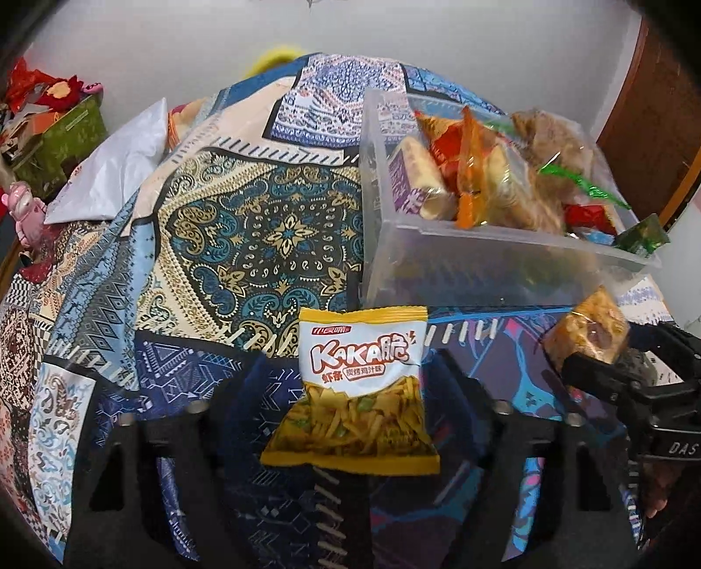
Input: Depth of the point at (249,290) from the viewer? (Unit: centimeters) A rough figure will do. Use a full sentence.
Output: The distance between the lens and the point at (249,290) is 16 centimeters.
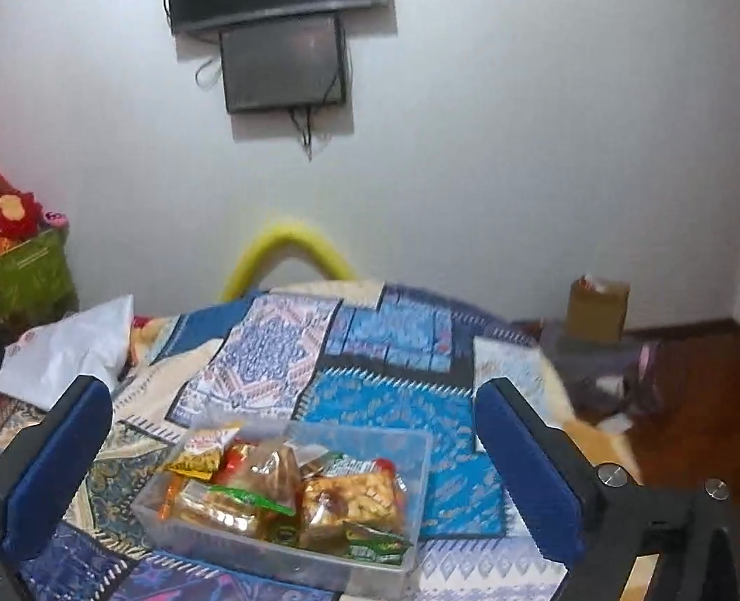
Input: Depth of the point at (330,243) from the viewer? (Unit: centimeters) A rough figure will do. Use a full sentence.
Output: The distance between the lens and the point at (330,243) is 152 centimeters.
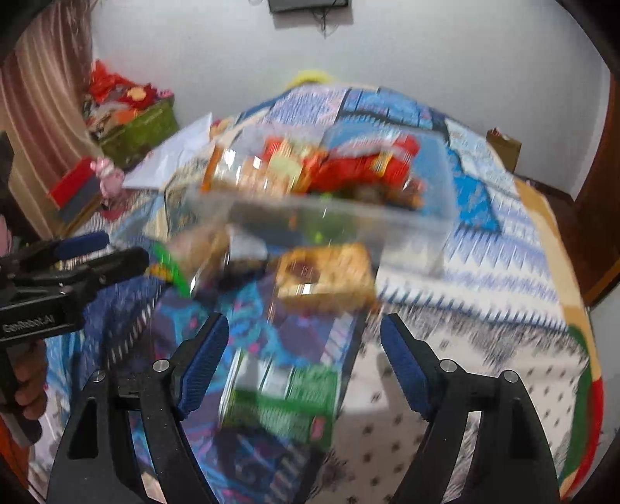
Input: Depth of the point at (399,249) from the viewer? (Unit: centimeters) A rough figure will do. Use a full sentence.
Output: The distance between the lens and the point at (399,249) is 18 centimeters.
